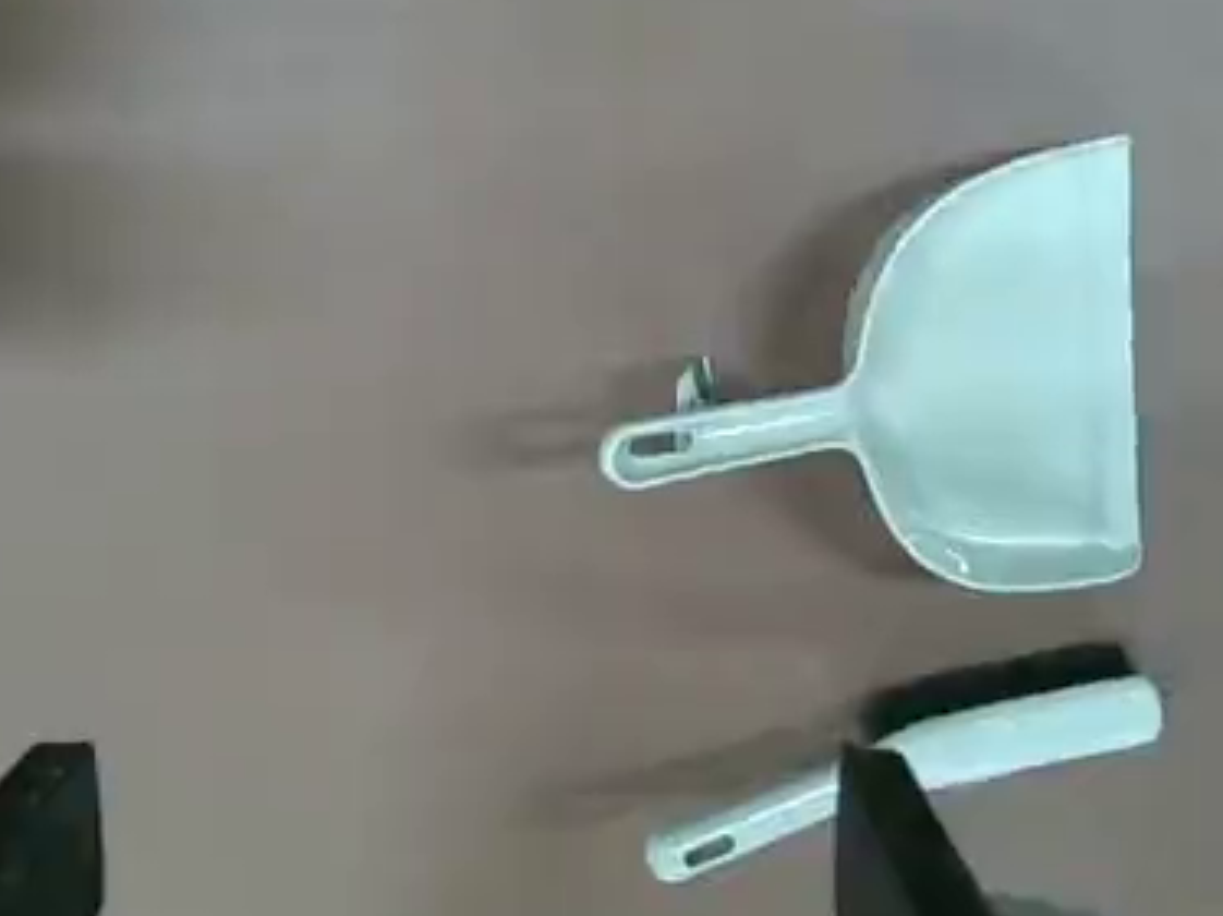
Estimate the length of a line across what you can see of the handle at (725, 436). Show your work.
True span: about 12.6 cm
Opposite edges: (600, 464), (846, 411)
Span in the image = sqrt((846 - 600)^2 + (464 - 411)^2) = 252 px
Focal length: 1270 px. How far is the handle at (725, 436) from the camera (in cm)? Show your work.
Distance = focal length * true span / span in the image = 1270 * 12.6 / 252 = 63.5 cm
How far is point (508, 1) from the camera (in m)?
0.622
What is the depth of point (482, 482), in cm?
67.0
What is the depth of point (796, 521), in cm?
68.1
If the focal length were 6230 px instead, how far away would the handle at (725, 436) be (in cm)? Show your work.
Distance = focal length * true span / span in the image = 6230 * 12.6 / 252 = 311.5 cm
